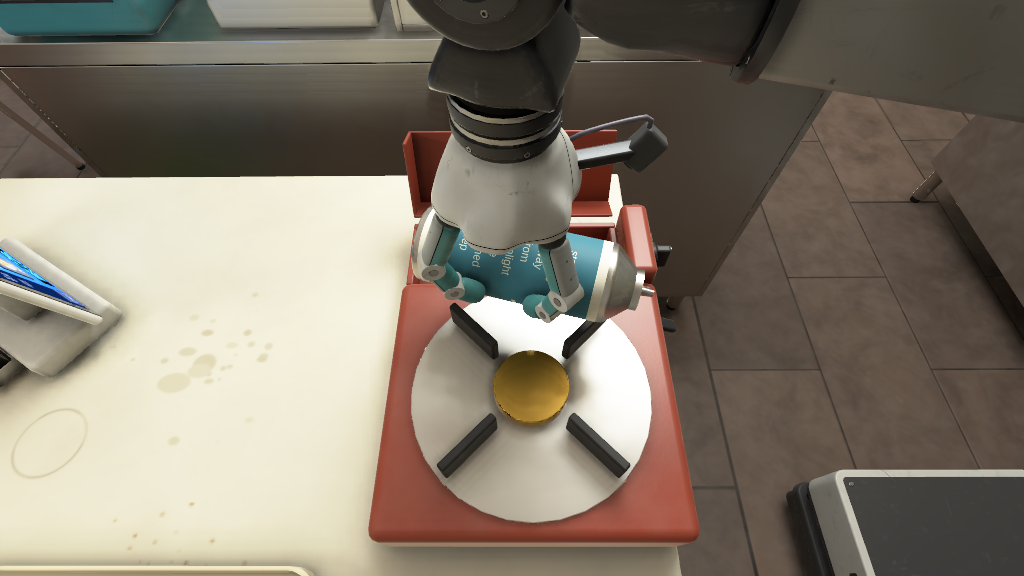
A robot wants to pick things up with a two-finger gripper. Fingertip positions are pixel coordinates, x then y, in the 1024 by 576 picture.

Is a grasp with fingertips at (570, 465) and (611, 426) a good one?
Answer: Yes

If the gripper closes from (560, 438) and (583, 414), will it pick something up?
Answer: Yes

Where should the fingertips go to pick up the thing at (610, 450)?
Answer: [[582, 461], [605, 435]]

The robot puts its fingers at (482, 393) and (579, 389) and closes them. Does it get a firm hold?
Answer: Yes

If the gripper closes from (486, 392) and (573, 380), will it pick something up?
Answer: Yes

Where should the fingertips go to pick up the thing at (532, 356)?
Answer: [[483, 385], [579, 393]]

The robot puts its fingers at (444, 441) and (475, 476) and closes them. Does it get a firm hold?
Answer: Yes

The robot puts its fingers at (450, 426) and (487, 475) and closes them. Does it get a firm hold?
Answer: Yes

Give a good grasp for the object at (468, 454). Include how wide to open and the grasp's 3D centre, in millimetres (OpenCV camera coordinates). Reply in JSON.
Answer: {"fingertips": [[457, 435], [481, 462]], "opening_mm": 31, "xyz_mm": [-36, 136, 406]}

